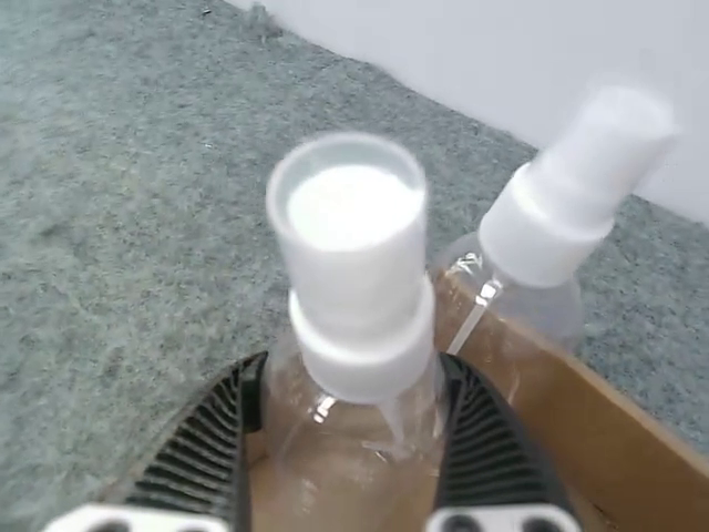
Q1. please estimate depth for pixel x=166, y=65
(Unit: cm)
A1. I'd say 32.8 centimetres.

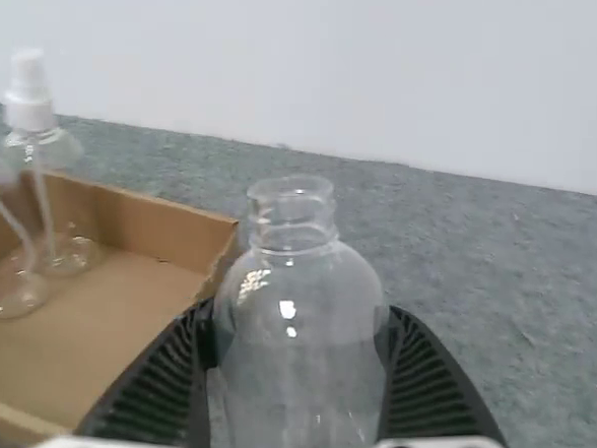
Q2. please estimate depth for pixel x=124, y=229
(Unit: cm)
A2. I'd say 32.7 centimetres.

